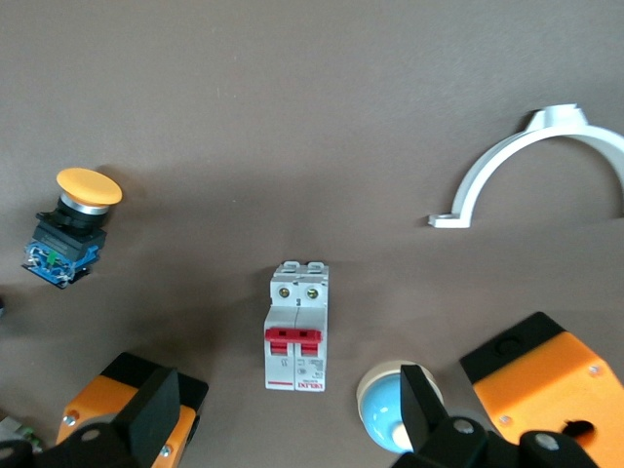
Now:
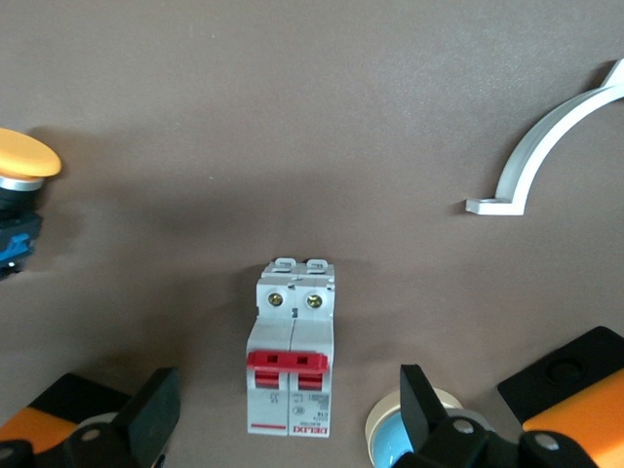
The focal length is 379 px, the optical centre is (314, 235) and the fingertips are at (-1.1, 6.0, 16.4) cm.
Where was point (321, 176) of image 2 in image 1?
[318, 198]
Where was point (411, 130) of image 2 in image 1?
[386, 163]
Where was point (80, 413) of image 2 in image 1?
[137, 380]
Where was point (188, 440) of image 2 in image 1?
[222, 395]
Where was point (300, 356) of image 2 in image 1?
[302, 331]
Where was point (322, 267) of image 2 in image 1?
[319, 268]
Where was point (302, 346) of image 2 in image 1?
[303, 325]
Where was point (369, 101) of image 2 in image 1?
[353, 142]
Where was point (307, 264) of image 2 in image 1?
[308, 266]
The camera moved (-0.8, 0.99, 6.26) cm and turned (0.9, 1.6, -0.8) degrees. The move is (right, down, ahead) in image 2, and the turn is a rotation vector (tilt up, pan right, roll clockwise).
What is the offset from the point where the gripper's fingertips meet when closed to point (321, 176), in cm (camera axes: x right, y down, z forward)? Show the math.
Match in image 1: (318, 198)
Lens distortion: small
With the camera's turn undone = (318, 198) rotated by (-0.9, -1.6, 0.8) degrees = (308, 204)
Disparity in y = 204 - 176 = 28 px
Pixels from centre = 204 - 235 = -31 px
Depth = (focal length · move down - pixels from centre · move ahead) / disparity = (379 · 0.99 - (-31) · 6.26) / 28 = (375.21 - (-194.06)) / 28 = 569.27 / 28 = 20.3 cm
Right of the camera = (x - centre x) · depth / focal length = (321 - 314) · 20.3 / 379 = 0.4 cm
Down from the camera = (y - centre y) · depth / focal length = (176 - 235) · 20.3 / 379 = -3.2 cm
From the fingertips = (right, down, depth) - fingertips = (0.4, -3.2, 20.3) - (-1.1, 6.0, 16.4) = (1.5, -9.2, 3.9) cm
Between the fingers? no
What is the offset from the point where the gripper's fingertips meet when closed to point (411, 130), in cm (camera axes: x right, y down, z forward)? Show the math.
Match in image 1: (386, 163)
Lens distortion: small
With the camera's turn undone = (386, 163) rotated by (-0.9, -1.6, 0.8) degrees = (376, 170)
Disparity in y = 170 - 130 = 40 px
Pixels from centre = 170 - 235 = -65 px
Depth = (focal length · move down - pixels from centre · move ahead) / disparity = (379 · 0.99 - (-65) · 6.26) / 40 = (375.21 - (-406.9)) / 40 = 782.11 / 40 = 19.6 cm
Right of the camera = (x - centre x) · depth / focal length = (411 - 314) · 19.6 / 379 = 5.0 cm
Down from the camera = (y - centre y) · depth / focal length = (130 - 235) · 19.6 / 379 = -5.4 cm
From the fingertips = (right, down, depth) - fingertips = (5.0, -5.4, 19.6) - (-1.1, 6.0, 16.4) = (6.1, -11.4, 3.2) cm
Between the fingers? no
